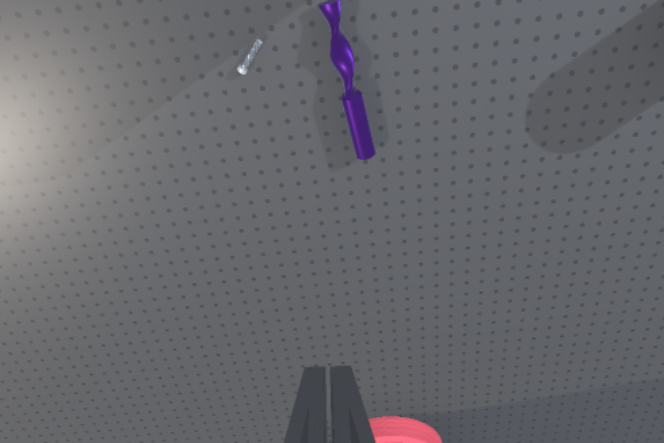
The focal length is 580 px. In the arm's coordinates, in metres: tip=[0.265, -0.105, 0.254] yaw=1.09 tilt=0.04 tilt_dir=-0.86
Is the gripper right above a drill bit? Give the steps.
Drill bit: at (351, 92)
Going straight down, the gripper lands at: (327, 90)
Gap right in the picture ≈ 0.012 m
Gap up in the picture ≈ 0.003 m
Picture right, in the arm's axes = (cos(yaw), sin(yaw)) = (cos(1.09), sin(1.09)) = (0.462, 0.887)
Picture up, in the arm's axes = (-sin(yaw), cos(yaw)) = (-0.887, 0.462)
Move = gap right × picture right + gap up × picture up = 0.012 × (0.462, 0.887) + 0.003 × (-0.887, 0.462) = (0.003, 0.012) m
New position = tip + move = (0.265, -0.105) + (0.003, 0.012) = (0.268, -0.093) m
Length of the move = √(0.003² + 0.012²) = 0.012 m
Lined up (within 0.02 m)? 0.012 < 0.02, so yes
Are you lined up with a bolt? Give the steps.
Bolt: at (250, 57)
Going straight down, the gripper lands at: (327, 90)
Gap right in the picture ≈ -0.035 m
Gap up in the picture ≈ 0.018 m
Picture right, in the arm's axes = (cos(yaw), sin(yaw)) = (cos(1.09), sin(1.09)) = (0.462, 0.887)
Picture up, in the arm's axes = (-sin(yaw), cos(yaw)) = (-0.887, 0.462)
Move = gap right × picture right + gap up × picture up = -0.035 × (0.462, 0.887) + 0.018 × (-0.887, 0.462) = (-0.032, -0.023) m
New position = tip + move = (0.265, -0.105) + (-0.032, -0.023) = (0.233, -0.128) m
Length of the move = √((-0.032)² + (-0.023)²) = 0.039 m
Lined up (within 0.02 m)? 0.039 ≥ 0.02, so no
